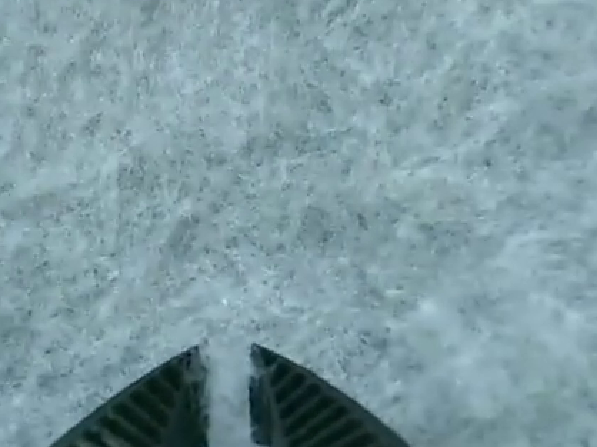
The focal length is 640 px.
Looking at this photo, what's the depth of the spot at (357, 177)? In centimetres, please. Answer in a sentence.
The z-distance from the camera to the spot at (357, 177) is 13.3 centimetres.

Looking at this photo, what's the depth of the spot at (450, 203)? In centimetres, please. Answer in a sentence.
The z-distance from the camera to the spot at (450, 203) is 12.9 centimetres.

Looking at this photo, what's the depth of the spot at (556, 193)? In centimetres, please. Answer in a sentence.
The z-distance from the camera to the spot at (556, 193) is 12.6 centimetres.

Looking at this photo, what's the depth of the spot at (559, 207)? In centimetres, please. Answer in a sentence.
The z-distance from the camera to the spot at (559, 207) is 12.6 centimetres.

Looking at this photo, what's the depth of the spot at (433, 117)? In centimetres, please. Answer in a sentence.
The z-distance from the camera to the spot at (433, 117) is 13.1 centimetres.

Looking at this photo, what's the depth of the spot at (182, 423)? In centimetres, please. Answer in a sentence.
The z-distance from the camera to the spot at (182, 423) is 10.7 centimetres.

